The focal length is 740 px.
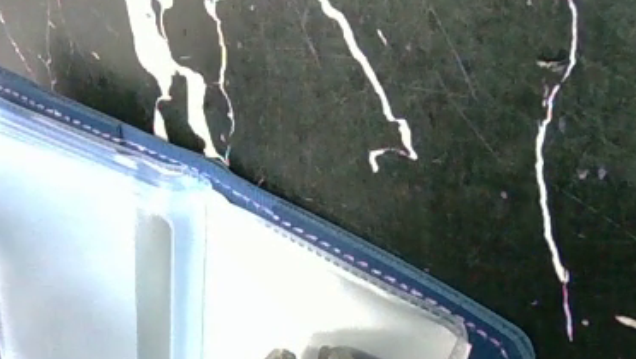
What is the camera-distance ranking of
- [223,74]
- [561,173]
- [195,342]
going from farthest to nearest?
[195,342] > [223,74] > [561,173]

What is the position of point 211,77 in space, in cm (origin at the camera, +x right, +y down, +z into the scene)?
(-2.1, -2.0, 15.2)

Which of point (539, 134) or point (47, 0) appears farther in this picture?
point (47, 0)

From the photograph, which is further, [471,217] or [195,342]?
[195,342]

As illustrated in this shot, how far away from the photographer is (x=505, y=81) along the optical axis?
0.11m

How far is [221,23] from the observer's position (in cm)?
14.5

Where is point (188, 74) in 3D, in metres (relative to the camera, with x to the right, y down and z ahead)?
(-0.026, -0.021, 0.156)

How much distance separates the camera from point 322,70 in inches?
5.21

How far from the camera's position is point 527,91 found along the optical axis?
0.355 ft

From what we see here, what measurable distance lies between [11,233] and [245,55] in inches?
3.40

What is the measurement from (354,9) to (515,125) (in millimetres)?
33

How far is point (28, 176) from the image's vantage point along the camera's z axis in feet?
0.59

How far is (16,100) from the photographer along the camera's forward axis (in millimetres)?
184

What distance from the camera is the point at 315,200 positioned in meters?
0.14

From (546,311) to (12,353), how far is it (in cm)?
15.5

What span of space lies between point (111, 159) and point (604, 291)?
0.355ft

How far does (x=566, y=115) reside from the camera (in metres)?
0.10

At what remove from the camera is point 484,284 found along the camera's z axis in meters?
0.12

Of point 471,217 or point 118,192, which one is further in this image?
point 118,192

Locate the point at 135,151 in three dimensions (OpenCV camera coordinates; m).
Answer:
(-0.040, -0.006, 0.168)

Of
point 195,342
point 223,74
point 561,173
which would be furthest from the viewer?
point 195,342

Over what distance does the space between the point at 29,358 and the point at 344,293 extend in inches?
4.26
